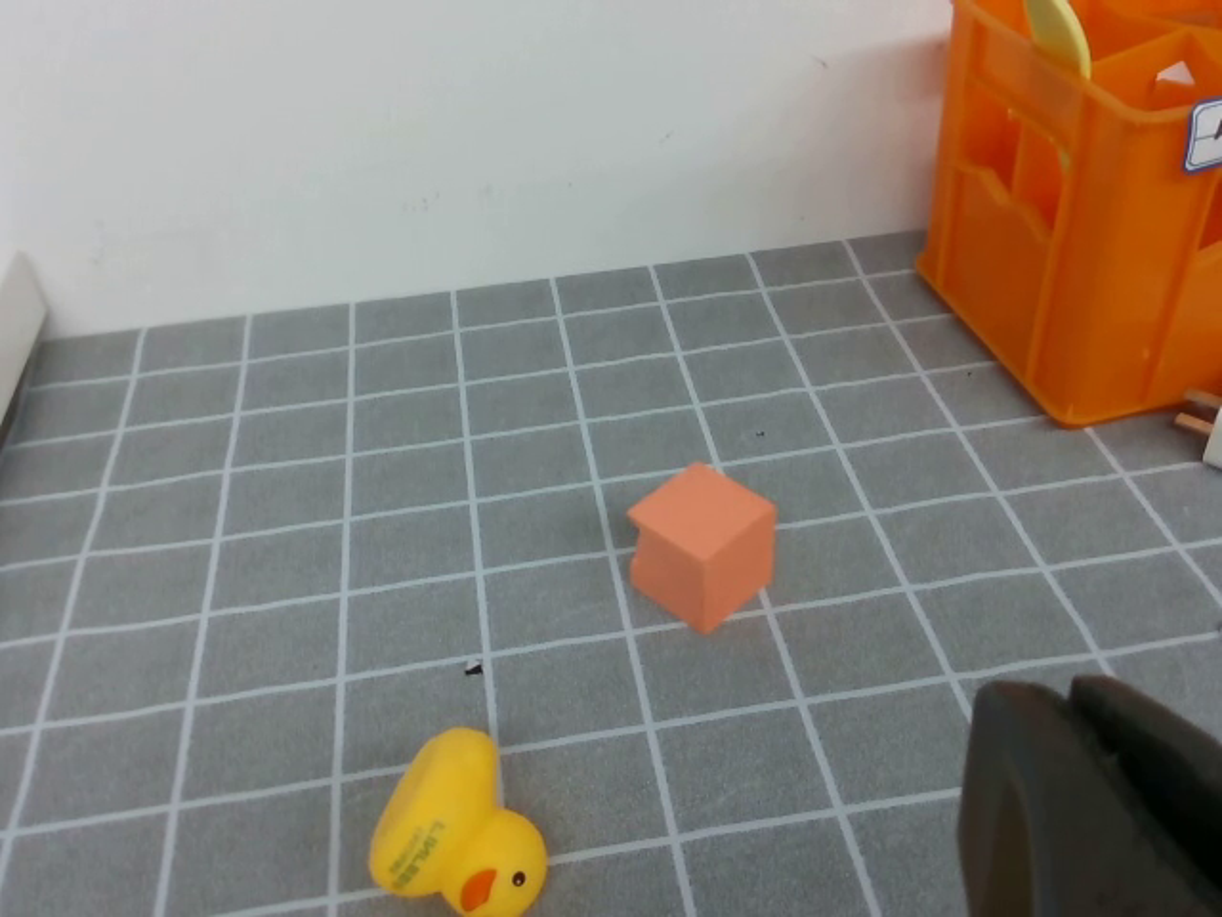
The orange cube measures fifty-five millimetres across.
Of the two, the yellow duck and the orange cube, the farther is the orange cube.
